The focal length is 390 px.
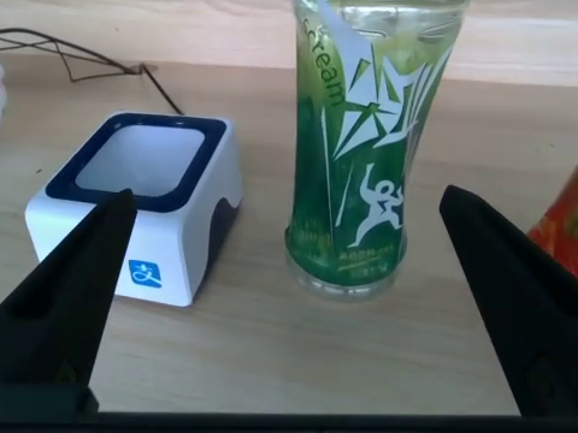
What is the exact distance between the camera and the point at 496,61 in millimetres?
486

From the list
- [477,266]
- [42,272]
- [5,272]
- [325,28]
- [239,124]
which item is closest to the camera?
[42,272]

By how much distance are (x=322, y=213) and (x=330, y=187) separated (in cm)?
1.8

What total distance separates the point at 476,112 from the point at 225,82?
0.303 m

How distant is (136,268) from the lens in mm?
202

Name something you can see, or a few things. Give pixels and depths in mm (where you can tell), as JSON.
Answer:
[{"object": "green label", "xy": [370, 144], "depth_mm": 167}, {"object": "white scanner box", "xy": [141, 208]}]

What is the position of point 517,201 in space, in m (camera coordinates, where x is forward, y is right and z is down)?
(0.313, 0.175, -0.012)

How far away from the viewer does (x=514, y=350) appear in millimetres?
92

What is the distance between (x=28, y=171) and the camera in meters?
0.350

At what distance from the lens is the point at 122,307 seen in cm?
23.2

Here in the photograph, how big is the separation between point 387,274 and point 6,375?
186 millimetres

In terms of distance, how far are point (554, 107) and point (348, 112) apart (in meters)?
0.391

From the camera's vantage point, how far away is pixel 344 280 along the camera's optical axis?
0.693ft

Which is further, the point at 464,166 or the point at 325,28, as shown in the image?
the point at 464,166

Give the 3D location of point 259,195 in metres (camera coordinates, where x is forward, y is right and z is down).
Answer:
(0.317, -0.024, -0.017)

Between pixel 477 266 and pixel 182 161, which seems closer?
pixel 477 266

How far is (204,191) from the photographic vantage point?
0.696 ft

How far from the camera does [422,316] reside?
231 millimetres
